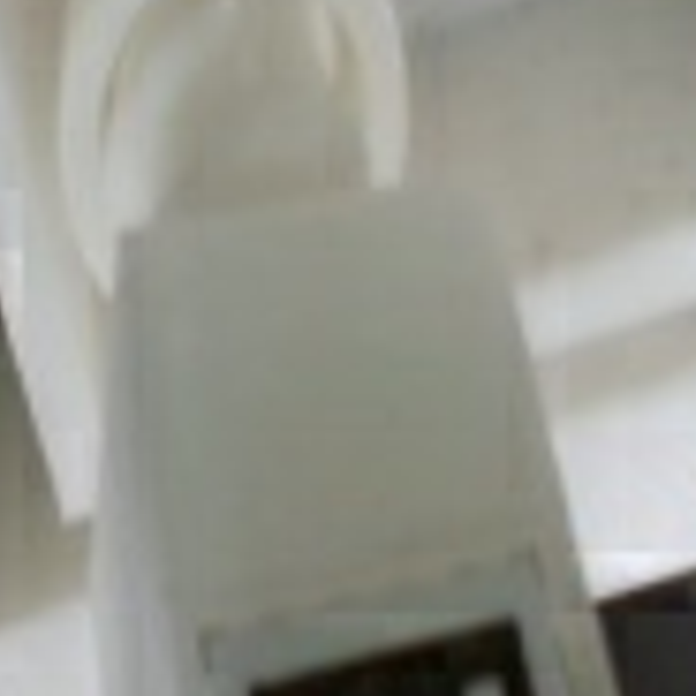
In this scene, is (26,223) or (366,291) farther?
(26,223)

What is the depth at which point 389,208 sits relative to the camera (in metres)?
0.097

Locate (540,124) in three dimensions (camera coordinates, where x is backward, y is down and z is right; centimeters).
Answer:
(-13.8, -1.4, 2.1)

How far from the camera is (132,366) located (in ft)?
0.295

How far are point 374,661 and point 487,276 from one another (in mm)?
23

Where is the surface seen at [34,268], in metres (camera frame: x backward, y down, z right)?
(-0.117, -0.004, -0.031)

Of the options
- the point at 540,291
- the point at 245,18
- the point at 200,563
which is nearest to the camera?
the point at 200,563

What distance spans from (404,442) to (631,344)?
5.2 centimetres

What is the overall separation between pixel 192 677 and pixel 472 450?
24 millimetres

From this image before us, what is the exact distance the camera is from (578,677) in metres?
0.087

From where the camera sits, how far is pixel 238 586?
83mm

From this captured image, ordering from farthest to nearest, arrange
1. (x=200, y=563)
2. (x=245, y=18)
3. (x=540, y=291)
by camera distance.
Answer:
(x=540, y=291), (x=245, y=18), (x=200, y=563)

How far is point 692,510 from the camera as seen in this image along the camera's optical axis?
0.146 meters

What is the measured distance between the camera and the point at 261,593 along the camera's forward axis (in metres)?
0.084

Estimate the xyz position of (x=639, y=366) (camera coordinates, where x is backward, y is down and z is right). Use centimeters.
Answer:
(-13.6, 0.1, 3.2)

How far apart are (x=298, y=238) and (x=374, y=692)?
22mm

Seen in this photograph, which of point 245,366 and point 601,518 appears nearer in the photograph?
point 245,366

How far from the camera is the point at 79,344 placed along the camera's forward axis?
0.402 feet

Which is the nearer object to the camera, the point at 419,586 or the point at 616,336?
the point at 419,586

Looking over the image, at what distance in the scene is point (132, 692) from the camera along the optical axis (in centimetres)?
8.2

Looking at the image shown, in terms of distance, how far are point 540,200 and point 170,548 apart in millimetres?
62

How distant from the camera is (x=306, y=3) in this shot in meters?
0.108
